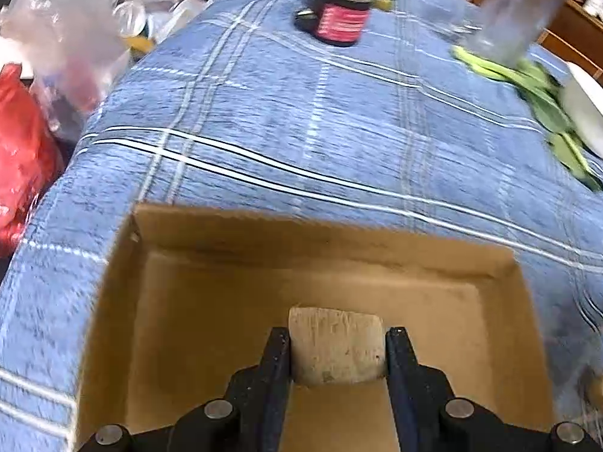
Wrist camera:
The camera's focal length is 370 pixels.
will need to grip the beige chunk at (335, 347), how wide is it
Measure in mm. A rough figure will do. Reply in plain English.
roughly 28 mm
